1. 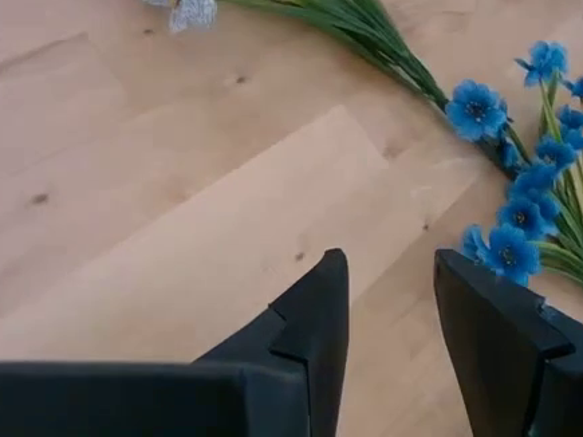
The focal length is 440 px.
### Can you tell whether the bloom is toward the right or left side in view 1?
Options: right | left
right

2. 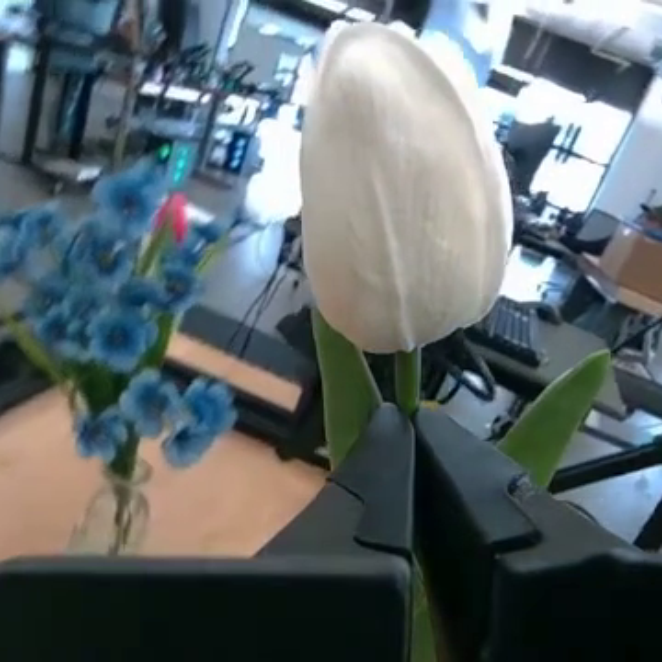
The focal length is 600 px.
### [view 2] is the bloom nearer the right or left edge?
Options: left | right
left

